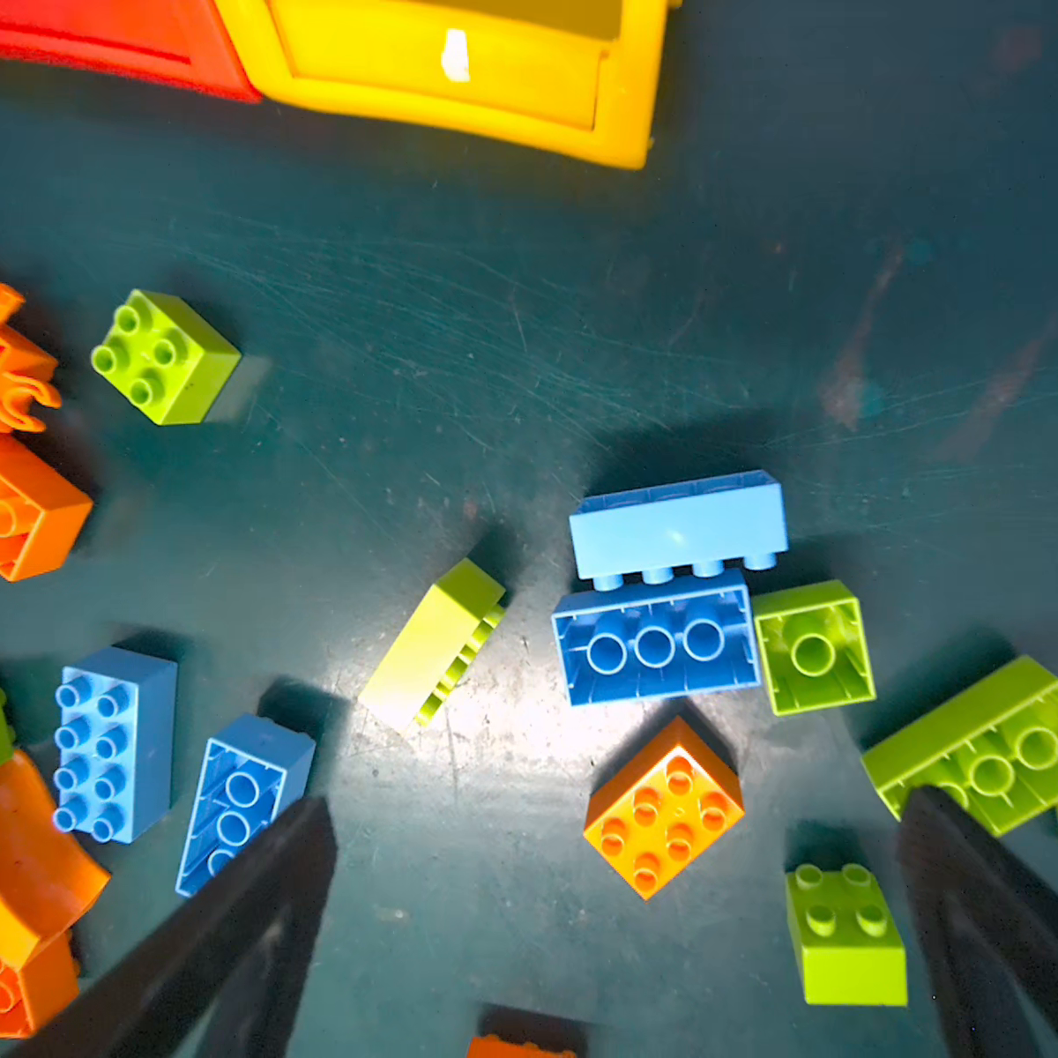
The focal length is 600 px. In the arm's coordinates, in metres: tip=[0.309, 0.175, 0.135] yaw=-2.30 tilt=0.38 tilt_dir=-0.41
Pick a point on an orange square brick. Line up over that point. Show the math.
Orange square brick: at (664, 805)
Going straight down, the gripper lands at: (627, 612)
Offset right in the picture ≈ 0.014 m
Offset up in the picture ≈ -0.062 m
Picture right, in the arm's axes = (cos(yaw), sin(yaw)) = (cos(-2.30), sin(-2.30)) = (-0.666, -0.746)
Picture up, in the arm's axes = (-sin(yaw), cos(yaw)) = (0.746, -0.666)
Move = offset right * picture right + offset up * picture up = 0.014 * (-0.666, -0.746) + (-0.062) * (0.746, -0.666) = (-0.056, 0.031) m
Target = tip + move = (0.309, 0.175) + (-0.056, 0.031) = (0.253, 0.206) m
Distance to move = sqrt((-0.056)^2 + 0.031^2) = 0.064 m
Already lined up (within 0.02 m)? 0.064 >= 0.02, so no
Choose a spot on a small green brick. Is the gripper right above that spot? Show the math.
Small green brick: at (843, 935)
Going straight down, the gripper lands at: (627, 612)
Offset right in the picture ≈ 0.071 m
Offset up in the picture ≈ -0.096 m
Picture right, in the arm's axes = (cos(yaw), sin(yaw)) = (cos(-2.30), sin(-2.30)) = (-0.666, -0.746)
Picture up, in the arm's axes = (-sin(yaw), cos(yaw)) = (0.746, -0.666)
Move = offset right * picture right + offset up * picture up = 0.071 * (-0.666, -0.746) + (-0.096) * (0.746, -0.666) = (-0.119, 0.011) m
Target = tip + move = (0.309, 0.175) + (-0.119, 0.011) = (0.190, 0.186) m
Distance to move = sqrt((-0.119)^2 + 0.011^2) = 0.120 m
Lined up (within 0.02 m)? 0.120 >= 0.02, so no
